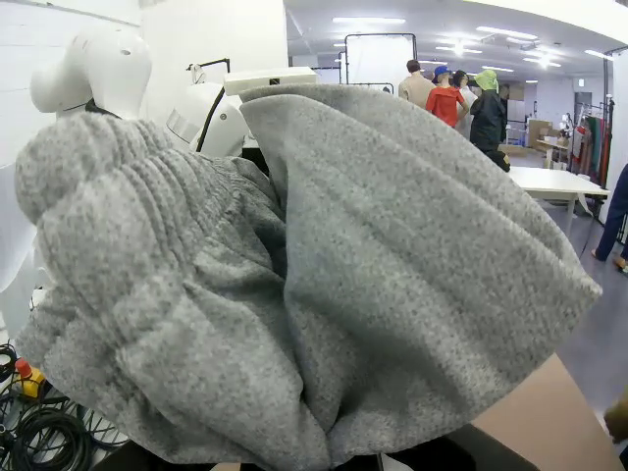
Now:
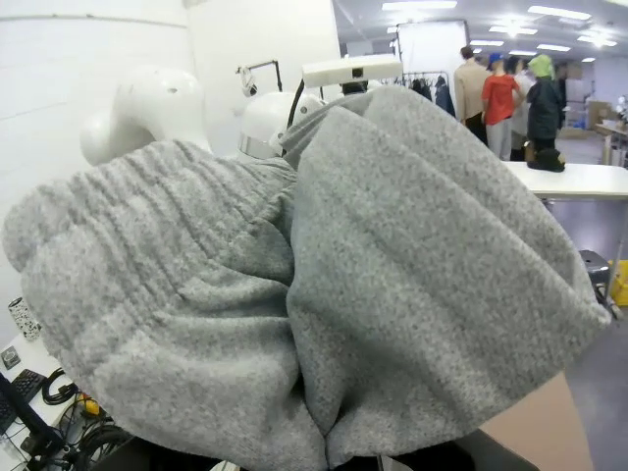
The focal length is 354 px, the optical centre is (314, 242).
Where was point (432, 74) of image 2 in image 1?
[377, 85]
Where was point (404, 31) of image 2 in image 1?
[353, 43]
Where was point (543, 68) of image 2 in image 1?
[488, 82]
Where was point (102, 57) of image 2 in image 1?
[56, 47]
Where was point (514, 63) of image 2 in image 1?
[459, 77]
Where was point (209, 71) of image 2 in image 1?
[157, 72]
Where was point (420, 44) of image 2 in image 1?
[367, 57]
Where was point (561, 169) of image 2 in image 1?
[507, 169]
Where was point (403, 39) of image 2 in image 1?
[351, 51]
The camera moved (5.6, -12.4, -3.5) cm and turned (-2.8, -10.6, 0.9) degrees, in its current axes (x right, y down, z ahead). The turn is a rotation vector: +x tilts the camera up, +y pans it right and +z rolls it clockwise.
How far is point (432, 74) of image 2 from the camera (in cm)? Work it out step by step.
In image 1: (377, 85)
Lens distortion: too large to triangulate
Depth by eye ≈ 380.0 cm
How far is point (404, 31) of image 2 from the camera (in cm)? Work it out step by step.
In image 1: (353, 43)
Lens distortion: too large to triangulate
Depth by eye ≈ 394.8 cm
